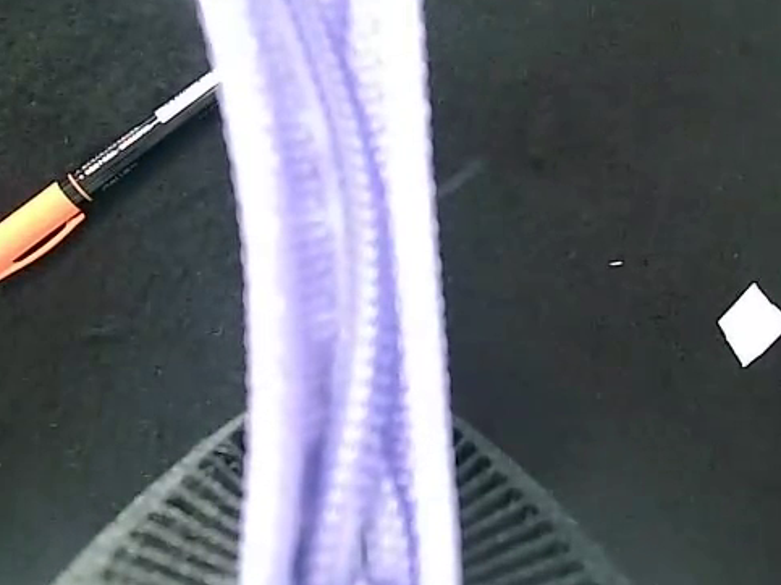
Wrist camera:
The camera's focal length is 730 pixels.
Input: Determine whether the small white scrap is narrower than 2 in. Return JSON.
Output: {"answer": true}
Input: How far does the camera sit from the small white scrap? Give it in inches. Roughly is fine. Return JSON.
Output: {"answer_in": 10}
